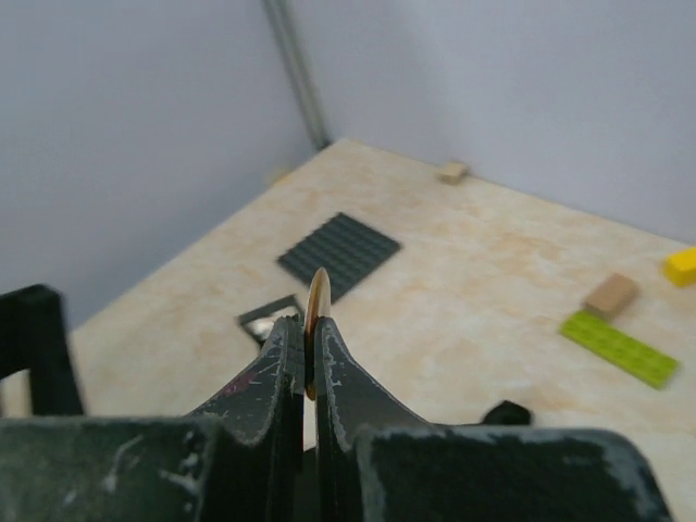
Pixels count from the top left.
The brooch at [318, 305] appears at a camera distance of 144 mm.
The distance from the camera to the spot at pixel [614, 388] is 431 mm.
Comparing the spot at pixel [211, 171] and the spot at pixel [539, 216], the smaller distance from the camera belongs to the spot at pixel [539, 216].
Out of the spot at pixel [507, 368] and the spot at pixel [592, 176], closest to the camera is the spot at pixel [507, 368].
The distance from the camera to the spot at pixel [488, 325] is 511 mm.
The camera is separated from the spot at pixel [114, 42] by 634 mm.
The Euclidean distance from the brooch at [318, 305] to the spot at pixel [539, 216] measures 535 mm.
